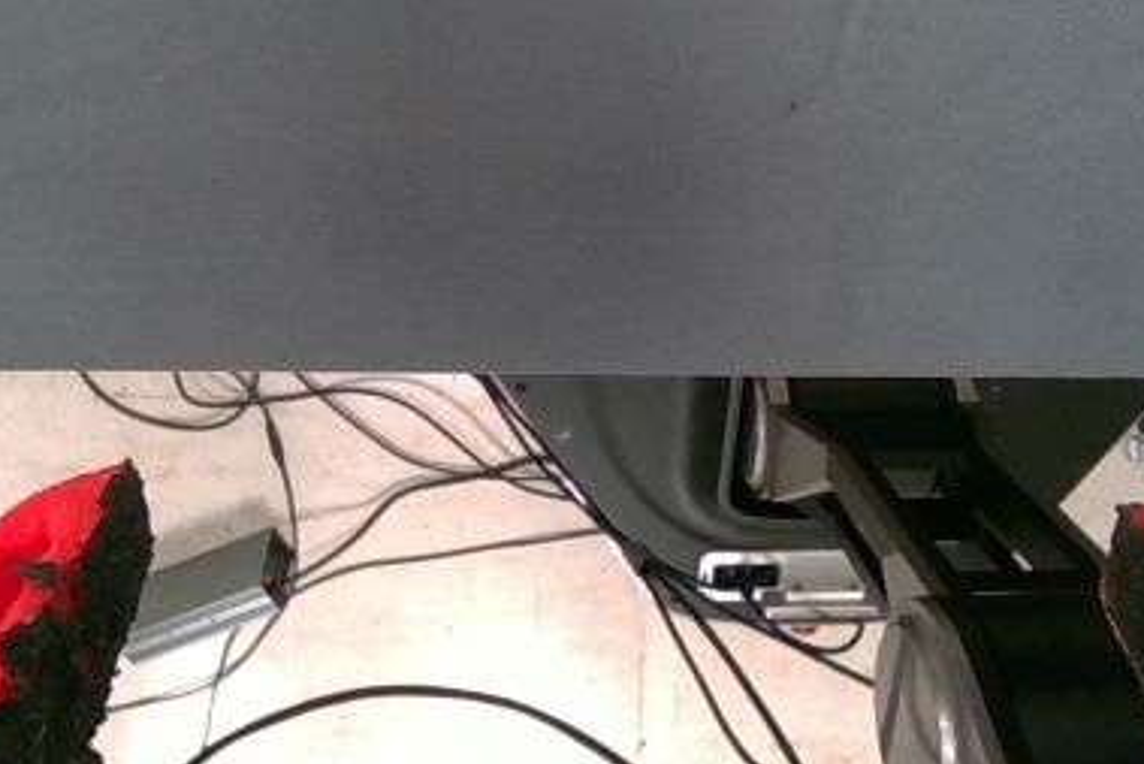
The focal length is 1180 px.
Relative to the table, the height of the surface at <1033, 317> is 0.000 m.
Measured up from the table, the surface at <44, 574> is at 0.159 m.
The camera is 0.221 m above the table.
